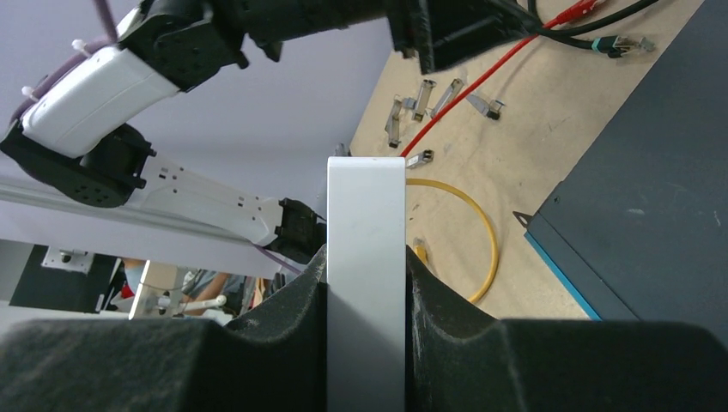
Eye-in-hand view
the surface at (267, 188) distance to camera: 34.8 inches
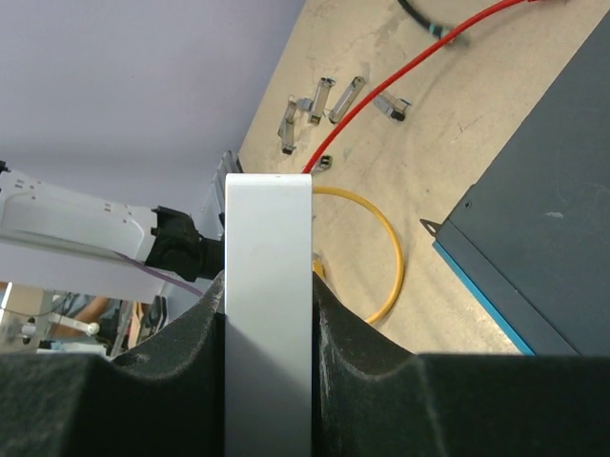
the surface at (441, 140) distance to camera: 13.7 inches
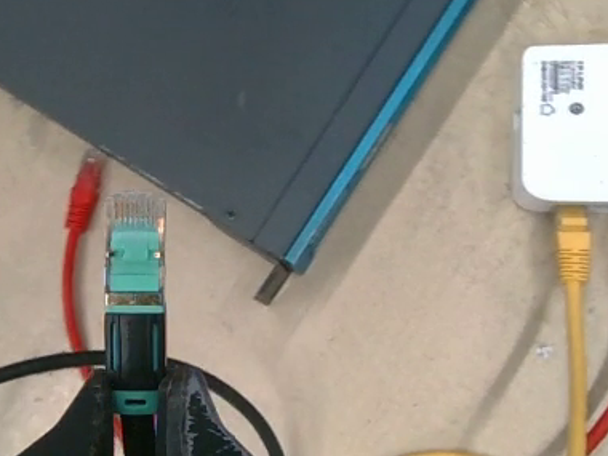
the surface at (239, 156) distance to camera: 12.0 inches
